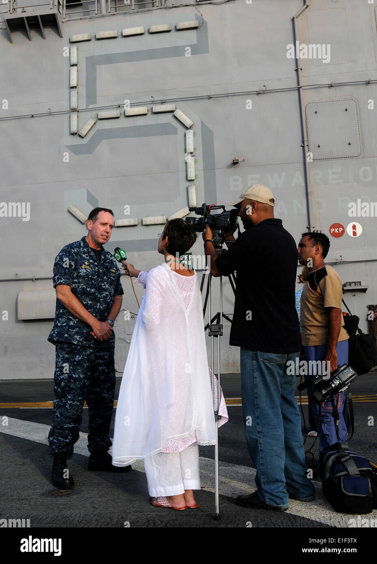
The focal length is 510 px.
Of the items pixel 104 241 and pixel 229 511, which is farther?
pixel 104 241

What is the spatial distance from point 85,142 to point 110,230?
38.3 feet

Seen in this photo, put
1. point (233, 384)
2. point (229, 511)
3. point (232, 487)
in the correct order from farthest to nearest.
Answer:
1. point (233, 384)
2. point (232, 487)
3. point (229, 511)

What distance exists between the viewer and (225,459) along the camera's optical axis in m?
4.70

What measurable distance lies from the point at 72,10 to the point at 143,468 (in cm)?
1715

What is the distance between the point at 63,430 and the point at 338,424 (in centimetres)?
223

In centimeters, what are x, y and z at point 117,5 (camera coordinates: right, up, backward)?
(-240, 934, -1702)

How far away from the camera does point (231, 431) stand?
5.92 metres

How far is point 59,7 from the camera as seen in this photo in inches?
632

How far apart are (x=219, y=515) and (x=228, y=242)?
6.05 ft

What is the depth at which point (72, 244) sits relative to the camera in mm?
4441

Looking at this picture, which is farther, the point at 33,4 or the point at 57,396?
the point at 33,4

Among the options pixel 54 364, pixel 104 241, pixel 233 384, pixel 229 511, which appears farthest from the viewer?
pixel 54 364

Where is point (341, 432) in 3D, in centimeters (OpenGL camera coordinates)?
(126, -124, -417)

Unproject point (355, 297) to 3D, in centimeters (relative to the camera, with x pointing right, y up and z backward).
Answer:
(468, -44, -1416)

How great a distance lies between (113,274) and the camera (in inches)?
184

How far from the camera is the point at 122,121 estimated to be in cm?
1524

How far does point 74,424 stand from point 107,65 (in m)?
13.9

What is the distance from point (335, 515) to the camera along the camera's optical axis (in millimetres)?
3098

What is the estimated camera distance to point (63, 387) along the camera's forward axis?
13.4ft

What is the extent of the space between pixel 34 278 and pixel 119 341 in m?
3.19

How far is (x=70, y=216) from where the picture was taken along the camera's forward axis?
15094mm

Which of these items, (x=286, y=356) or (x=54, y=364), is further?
(x=54, y=364)
